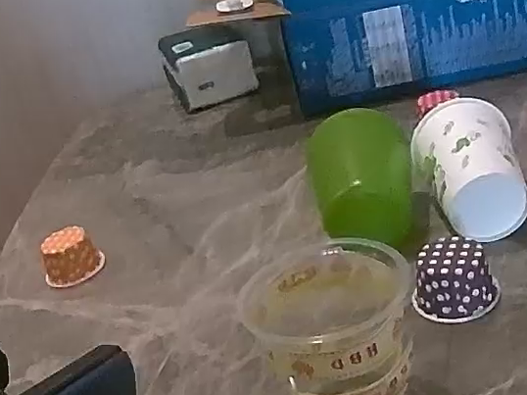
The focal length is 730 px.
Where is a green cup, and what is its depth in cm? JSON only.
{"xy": [358, 152], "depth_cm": 46.8}
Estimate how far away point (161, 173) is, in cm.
65.8
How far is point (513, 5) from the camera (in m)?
0.693
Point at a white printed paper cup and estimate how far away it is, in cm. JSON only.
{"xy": [461, 148], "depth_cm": 45.2}
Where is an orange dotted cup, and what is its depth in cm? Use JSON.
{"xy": [70, 259], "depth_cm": 49.8}
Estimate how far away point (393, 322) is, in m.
0.303
